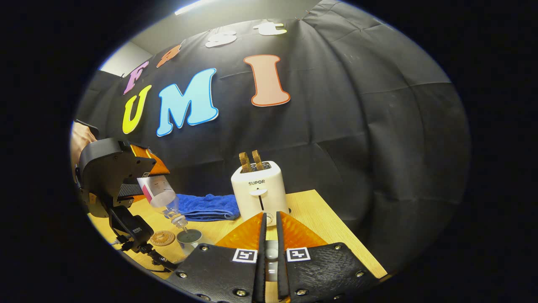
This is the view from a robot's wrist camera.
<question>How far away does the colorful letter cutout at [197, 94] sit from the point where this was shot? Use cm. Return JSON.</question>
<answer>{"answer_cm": 46.7}</answer>
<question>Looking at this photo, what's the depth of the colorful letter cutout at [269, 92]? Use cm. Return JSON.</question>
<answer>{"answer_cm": 49.5}</answer>
